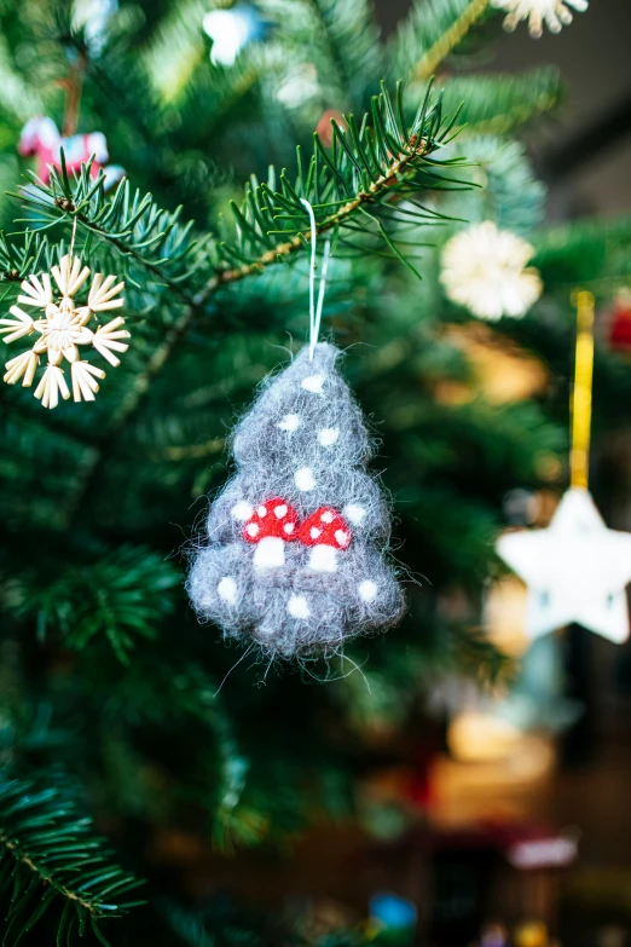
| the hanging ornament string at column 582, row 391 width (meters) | 0.006 |
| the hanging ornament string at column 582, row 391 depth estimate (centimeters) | 48.3 |
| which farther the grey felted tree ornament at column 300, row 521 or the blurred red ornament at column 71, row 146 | blurred red ornament |
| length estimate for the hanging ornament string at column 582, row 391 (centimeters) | 8.6 |
